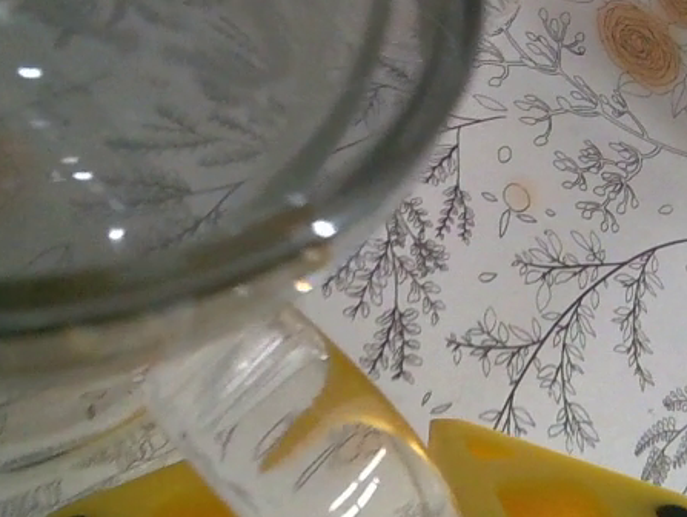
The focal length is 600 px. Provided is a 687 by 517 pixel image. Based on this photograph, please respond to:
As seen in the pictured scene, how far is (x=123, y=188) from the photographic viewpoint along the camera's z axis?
0.437ft

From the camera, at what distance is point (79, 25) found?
0.464ft

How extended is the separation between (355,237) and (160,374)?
0.056 meters

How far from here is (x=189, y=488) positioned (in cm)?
7.3

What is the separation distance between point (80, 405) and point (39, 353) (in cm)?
1.3

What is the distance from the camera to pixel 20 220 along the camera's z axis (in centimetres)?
12.4

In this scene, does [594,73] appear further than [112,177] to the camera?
Yes

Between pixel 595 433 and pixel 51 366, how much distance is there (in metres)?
0.130

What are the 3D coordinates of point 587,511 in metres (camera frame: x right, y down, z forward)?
(0.028, 0.029, 0.070)

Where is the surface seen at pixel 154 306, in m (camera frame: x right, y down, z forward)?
(-0.040, 0.010, 0.127)

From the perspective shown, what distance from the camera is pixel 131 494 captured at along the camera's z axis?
7.1 cm

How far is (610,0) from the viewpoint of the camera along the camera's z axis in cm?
21.7

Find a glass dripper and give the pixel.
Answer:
(140, 74)

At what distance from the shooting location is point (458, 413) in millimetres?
144

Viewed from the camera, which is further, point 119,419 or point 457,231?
point 457,231

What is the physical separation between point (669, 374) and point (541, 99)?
0.299ft

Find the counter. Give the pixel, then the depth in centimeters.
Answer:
[664, 257], 18.4 centimeters

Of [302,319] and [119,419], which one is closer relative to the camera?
[119,419]

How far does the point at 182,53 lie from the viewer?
0.488ft
